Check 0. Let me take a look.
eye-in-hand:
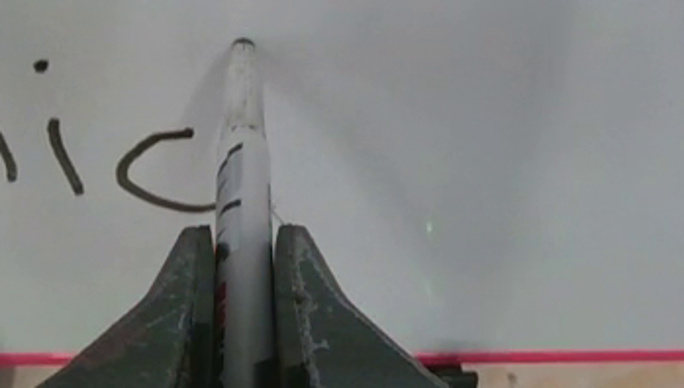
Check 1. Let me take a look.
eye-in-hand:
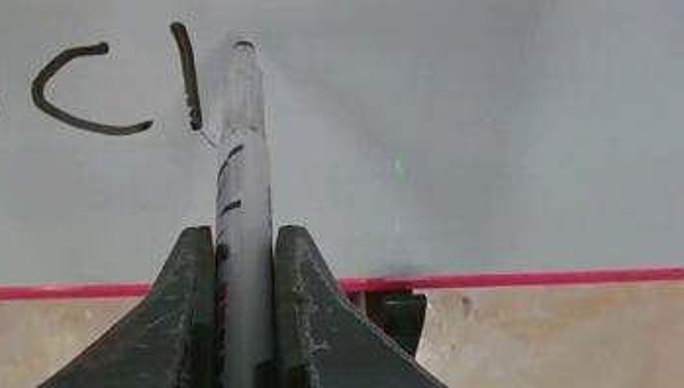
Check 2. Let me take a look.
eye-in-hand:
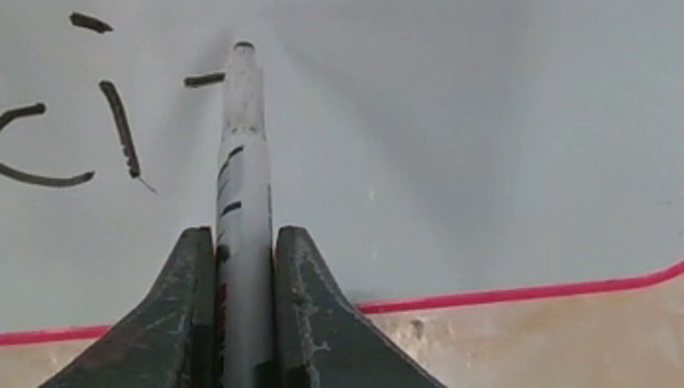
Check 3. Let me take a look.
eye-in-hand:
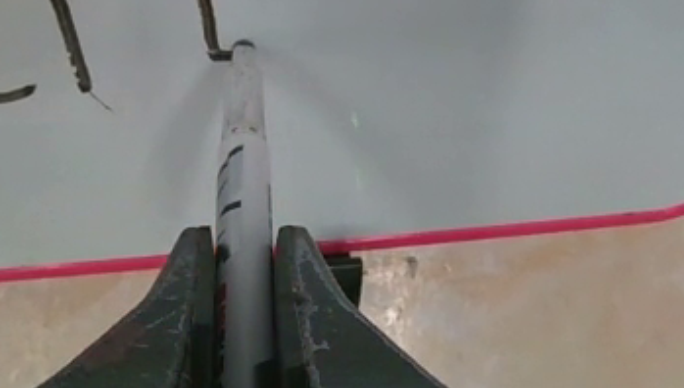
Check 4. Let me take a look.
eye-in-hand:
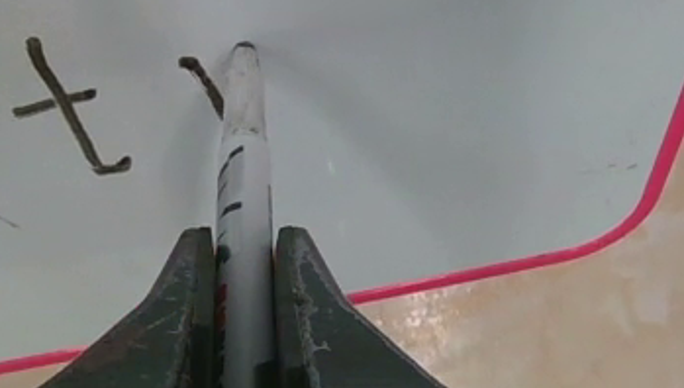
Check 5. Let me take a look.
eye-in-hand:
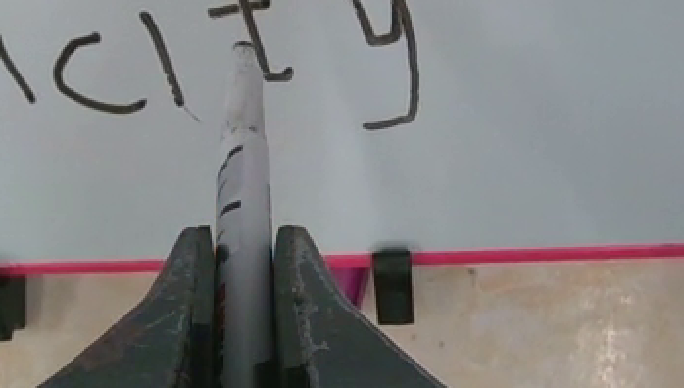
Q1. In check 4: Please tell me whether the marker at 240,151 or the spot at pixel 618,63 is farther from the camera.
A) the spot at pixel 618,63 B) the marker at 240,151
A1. A

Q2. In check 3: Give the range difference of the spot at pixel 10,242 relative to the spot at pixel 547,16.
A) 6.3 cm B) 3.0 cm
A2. B

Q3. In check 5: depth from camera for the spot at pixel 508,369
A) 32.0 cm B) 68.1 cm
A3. A

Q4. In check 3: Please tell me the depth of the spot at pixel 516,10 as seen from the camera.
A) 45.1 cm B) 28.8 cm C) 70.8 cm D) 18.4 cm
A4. D

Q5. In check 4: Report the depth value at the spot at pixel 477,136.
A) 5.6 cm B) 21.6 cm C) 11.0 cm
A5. B

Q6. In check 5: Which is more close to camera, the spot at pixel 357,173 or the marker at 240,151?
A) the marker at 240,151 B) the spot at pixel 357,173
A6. A

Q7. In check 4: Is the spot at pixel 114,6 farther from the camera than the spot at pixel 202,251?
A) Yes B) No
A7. A

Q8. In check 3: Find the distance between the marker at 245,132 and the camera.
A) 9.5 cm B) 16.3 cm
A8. B

